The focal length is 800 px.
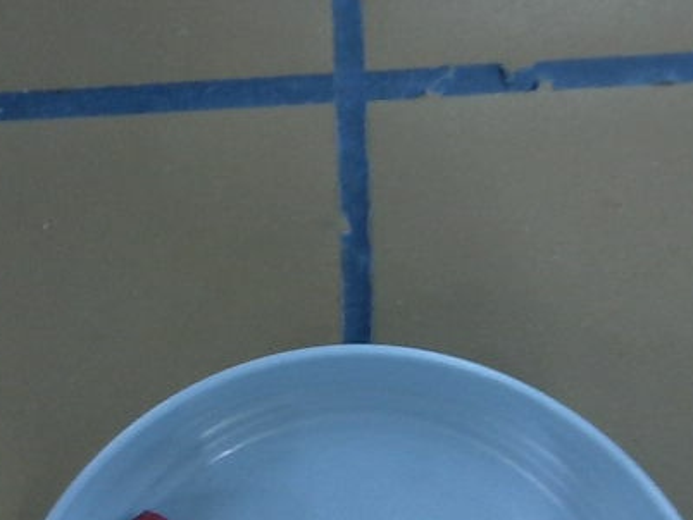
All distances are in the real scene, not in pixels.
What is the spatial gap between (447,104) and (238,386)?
0.109 meters

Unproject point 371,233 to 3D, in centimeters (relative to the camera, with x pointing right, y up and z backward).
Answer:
(0.8, 0.8, -24.8)

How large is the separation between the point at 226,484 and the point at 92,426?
0.152 feet

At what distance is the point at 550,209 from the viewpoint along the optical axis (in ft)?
0.809

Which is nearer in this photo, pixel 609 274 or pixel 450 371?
pixel 450 371

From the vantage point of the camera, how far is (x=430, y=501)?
23.4cm

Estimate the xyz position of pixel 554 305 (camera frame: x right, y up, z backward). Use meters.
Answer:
(0.063, -0.014, -0.243)

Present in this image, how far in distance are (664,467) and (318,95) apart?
0.507 feet

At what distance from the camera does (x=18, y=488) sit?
9.52 inches

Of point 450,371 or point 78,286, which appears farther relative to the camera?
point 78,286

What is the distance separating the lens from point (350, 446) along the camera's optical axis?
23.5cm

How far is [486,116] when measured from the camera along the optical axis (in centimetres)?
25.1

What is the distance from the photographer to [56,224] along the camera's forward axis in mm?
252

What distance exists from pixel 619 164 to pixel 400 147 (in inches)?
2.66

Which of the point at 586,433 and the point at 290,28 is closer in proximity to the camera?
the point at 586,433

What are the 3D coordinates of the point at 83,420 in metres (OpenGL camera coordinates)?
(-0.081, -0.050, -0.244)

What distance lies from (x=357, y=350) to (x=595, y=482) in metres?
0.075

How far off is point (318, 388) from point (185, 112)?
9.9cm

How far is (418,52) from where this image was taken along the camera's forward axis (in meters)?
0.255

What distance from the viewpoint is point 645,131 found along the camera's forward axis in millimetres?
249

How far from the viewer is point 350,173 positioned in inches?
9.88
